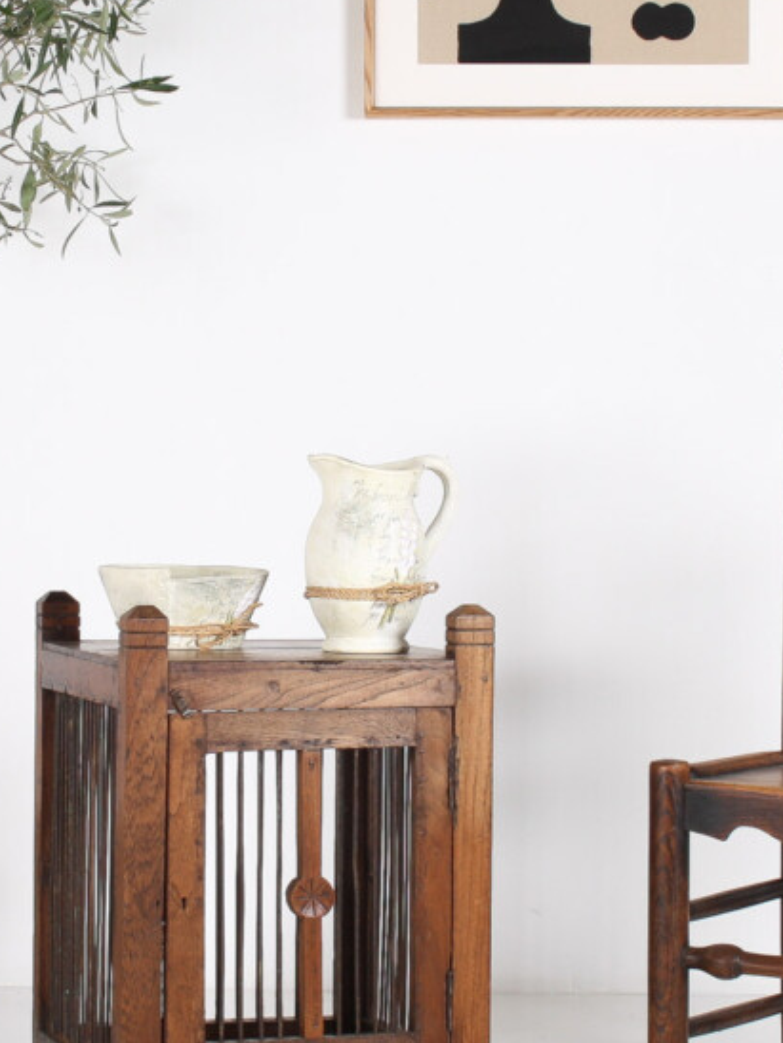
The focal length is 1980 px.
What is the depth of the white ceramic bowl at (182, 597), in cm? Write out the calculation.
Edges: (98, 572), (267, 577)
Actual size ≈ 21.6 cm
Apparent size = sqrt((267 - 98)^2 + (577 - 572)^2) = 169 px
Distance from the camera = focal length * actual size / apparent size = 1980 * 21.6 / 169 = 253.1 cm
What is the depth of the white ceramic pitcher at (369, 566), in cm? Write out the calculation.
Edges: (378, 465), (378, 653)
Actual size ≈ 23.8 cm
Apparent size = 653 - 465 = 188 px
Distance from the camera = focal length * actual size / apparent size = 1980 * 23.8 / 188 = 250.7 cm
